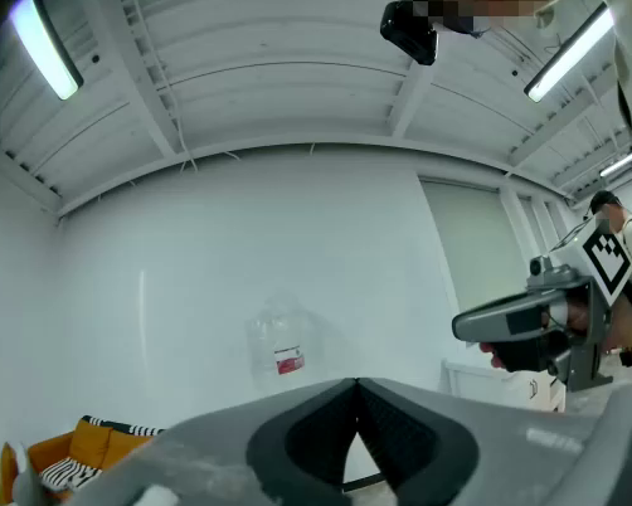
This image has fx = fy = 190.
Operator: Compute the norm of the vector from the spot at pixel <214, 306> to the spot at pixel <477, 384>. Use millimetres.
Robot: ~1825 millimetres
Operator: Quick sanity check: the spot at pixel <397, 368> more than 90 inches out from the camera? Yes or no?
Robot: No
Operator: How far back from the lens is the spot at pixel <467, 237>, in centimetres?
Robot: 157.5 centimetres, roughly.
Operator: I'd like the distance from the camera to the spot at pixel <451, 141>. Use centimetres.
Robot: The spot at pixel <451, 141> sits about 161.7 centimetres away.
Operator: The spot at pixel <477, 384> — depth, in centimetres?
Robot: I'd say 76.6 centimetres.
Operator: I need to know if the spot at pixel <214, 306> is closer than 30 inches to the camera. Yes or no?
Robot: No
